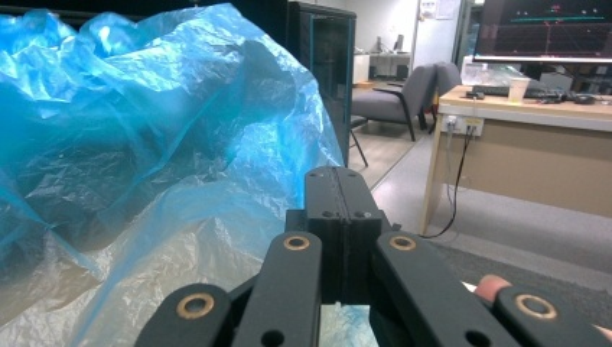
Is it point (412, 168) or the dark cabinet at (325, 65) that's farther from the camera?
point (412, 168)

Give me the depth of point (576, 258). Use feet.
5.0 ft

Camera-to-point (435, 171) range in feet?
5.1 ft

